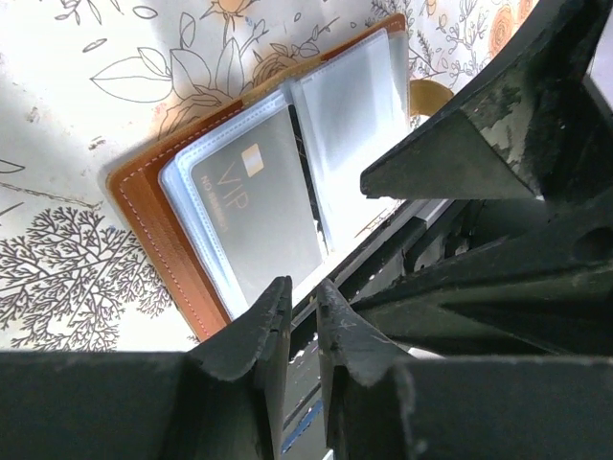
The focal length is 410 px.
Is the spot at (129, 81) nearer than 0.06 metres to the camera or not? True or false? False.
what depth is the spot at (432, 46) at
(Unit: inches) 9.6 inches.
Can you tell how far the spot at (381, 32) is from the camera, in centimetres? 20.1 centimetres.
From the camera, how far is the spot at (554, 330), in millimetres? 109 millimetres.
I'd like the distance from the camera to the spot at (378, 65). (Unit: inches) 8.1 inches.
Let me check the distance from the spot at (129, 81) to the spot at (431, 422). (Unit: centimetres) 13.2 centimetres.
